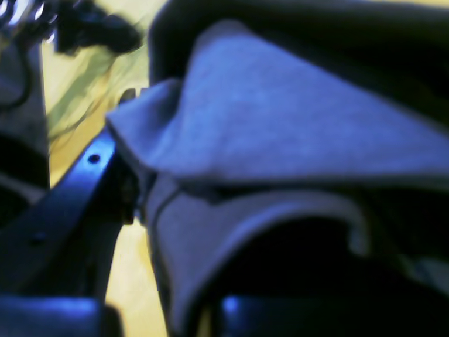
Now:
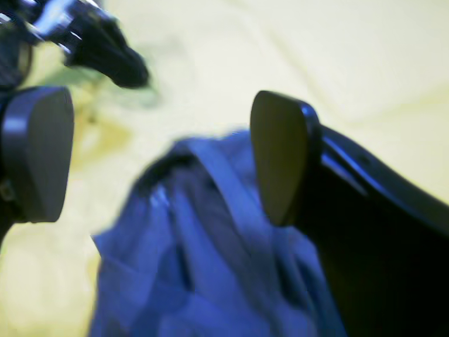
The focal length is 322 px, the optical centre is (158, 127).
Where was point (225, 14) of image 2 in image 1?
out of view
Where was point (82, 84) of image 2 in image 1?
[99, 79]
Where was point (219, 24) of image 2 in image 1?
out of view
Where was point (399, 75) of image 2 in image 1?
out of view
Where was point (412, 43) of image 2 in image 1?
out of view
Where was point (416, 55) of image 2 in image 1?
out of view
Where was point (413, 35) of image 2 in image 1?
out of view
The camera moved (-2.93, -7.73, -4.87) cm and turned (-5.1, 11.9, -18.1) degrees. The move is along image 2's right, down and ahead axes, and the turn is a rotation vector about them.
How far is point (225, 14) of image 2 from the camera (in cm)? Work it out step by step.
Match in image 1: out of view, so can't triangulate
Depth by eye ≈ 43.8 cm
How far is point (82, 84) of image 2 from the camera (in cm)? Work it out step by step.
Match in image 1: (99, 79)
Lens distortion: small
With the camera's turn undone = (99, 79) rotated by (5.1, -11.9, 18.1) degrees = (50, 18)
Shift in y = 18 - 84 = -66 px
Pixels from centre = 18 - 127 = -109 px
Depth = (focal length * move down - pixels from centre * move ahead) / shift = (322 * (-7.73) - (-109) * (-4.87)) / (-66) = (-2489.06 - 530.83) / (-66) = -3019.89 / (-66) = 45.8 cm
